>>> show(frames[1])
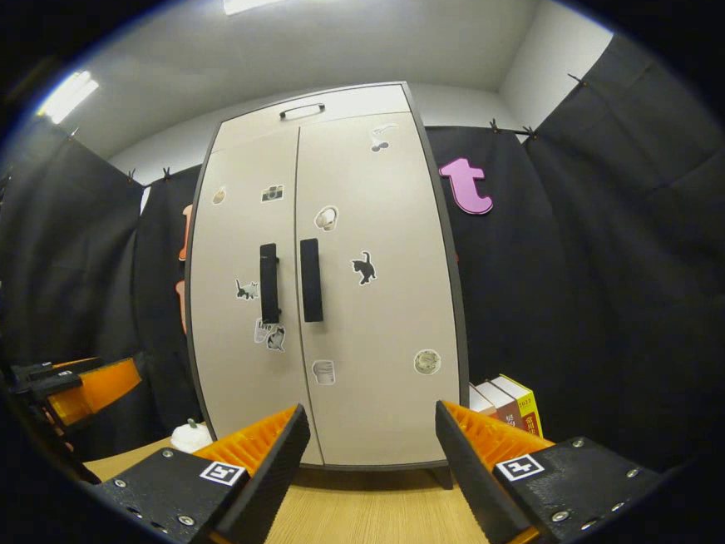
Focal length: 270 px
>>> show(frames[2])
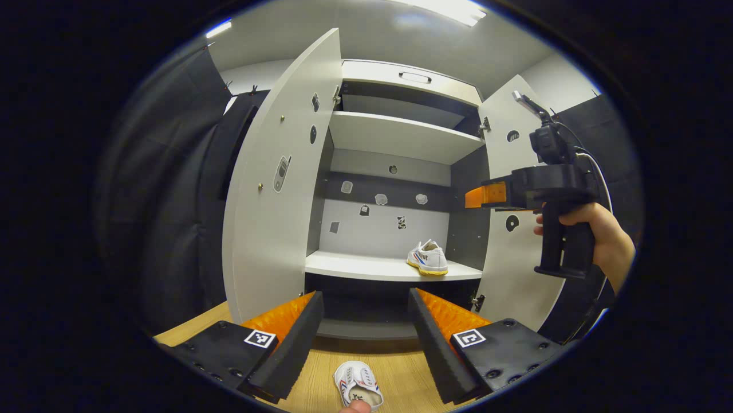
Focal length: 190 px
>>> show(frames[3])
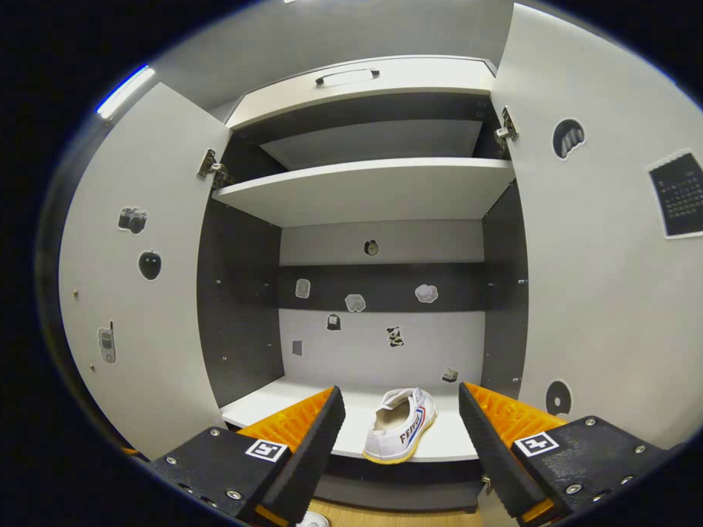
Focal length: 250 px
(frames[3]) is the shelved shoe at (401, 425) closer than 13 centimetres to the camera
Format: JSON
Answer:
{"value": false}
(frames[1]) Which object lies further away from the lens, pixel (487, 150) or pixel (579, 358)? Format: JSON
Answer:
{"value": "pixel (487, 150)"}
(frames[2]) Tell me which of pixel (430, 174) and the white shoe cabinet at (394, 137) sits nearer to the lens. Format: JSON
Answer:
{"value": "white shoe cabinet at (394, 137)"}
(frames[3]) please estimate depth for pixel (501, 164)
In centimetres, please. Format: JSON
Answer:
{"value_cm": 25.6}
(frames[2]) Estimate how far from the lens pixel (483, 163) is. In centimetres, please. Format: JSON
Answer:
{"value_cm": 43.6}
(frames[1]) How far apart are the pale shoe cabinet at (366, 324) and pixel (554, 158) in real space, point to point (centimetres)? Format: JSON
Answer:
{"value_cm": 109.4}
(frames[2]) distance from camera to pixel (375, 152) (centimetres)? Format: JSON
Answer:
{"value_cm": 65.4}
